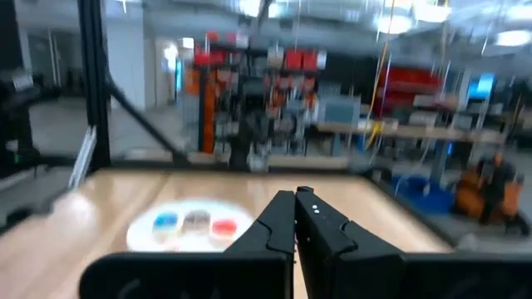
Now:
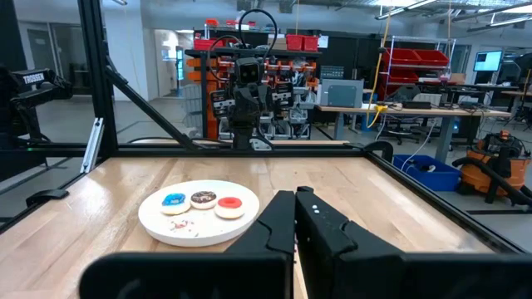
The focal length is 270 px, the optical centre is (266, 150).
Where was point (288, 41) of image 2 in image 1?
[288, 58]
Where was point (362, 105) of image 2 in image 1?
[359, 125]
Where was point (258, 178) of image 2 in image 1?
[253, 195]
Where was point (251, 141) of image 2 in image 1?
[248, 158]
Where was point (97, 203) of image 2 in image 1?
[85, 221]
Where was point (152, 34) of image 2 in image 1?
[153, 44]
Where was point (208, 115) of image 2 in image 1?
[204, 128]
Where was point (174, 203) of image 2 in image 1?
[165, 221]
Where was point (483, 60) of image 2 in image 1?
[476, 85]
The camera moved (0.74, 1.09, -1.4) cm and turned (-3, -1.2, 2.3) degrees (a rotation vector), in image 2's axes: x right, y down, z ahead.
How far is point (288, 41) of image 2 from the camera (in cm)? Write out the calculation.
Same point in image 1: (288, 58)
Lens distortion: small
Corrected for the turn = (288, 58) rotated by (3, 1.2, -2.3) degrees = (290, 41)
Disparity in x = 290 - 288 = 2 px, too small to triangulate
Estimated depth ~ 202.5 cm
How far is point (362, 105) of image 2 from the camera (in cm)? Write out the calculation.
Same point in image 1: (359, 125)
Lens distortion: small
Corrected for the turn = (359, 125) rotated by (3, 1.2, -2.3) degrees = (365, 107)
Disparity in x = 365 - 362 = 3 px, too small to triangulate
Estimated depth ~ 220.8 cm
